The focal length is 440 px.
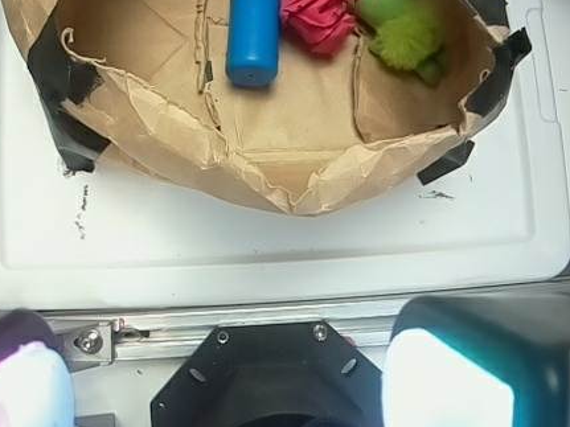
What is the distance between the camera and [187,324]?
28.3cm

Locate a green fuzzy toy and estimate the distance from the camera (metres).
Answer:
[404,28], 0.276 metres

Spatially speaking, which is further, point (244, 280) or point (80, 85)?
point (244, 280)

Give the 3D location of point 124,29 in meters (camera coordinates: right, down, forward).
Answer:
(-0.108, -0.126, 0.280)

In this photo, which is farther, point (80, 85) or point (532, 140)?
point (532, 140)

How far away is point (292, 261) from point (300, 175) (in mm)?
56

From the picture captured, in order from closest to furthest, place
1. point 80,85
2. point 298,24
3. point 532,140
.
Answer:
point 80,85 → point 298,24 → point 532,140

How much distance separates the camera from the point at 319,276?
0.29m

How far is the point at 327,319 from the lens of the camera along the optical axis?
0.29 m

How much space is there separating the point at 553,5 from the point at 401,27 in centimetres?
13.6

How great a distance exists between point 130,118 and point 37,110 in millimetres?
153

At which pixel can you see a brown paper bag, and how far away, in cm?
(142, 144), 17.3 cm

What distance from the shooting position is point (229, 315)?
287 millimetres

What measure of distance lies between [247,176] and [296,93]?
149 millimetres

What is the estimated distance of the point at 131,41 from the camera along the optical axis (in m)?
0.28

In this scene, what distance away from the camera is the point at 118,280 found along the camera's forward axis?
27.7cm

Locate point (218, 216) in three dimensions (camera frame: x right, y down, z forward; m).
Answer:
(-0.042, 0.002, 0.286)

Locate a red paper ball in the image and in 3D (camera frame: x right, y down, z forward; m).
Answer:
(323, 1), at (0.025, -0.127, 0.258)

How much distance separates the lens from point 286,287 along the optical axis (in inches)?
11.43

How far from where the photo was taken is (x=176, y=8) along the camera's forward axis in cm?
28.4
